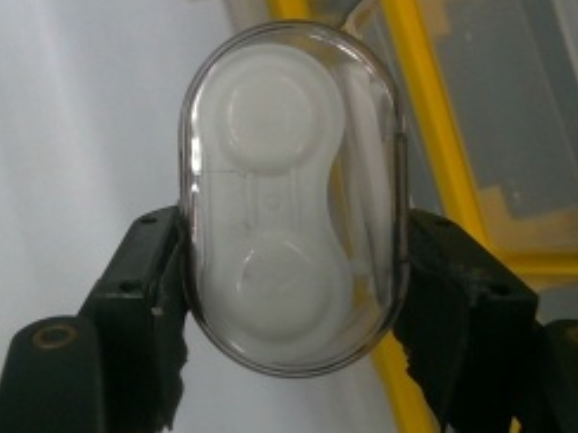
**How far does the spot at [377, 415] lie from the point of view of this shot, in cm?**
roughly 31.3 cm

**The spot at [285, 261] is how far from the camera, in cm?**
roughly 7.5 cm

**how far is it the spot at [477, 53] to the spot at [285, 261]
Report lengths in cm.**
roughly 14.3 cm

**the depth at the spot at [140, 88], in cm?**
roughly 29.4 cm

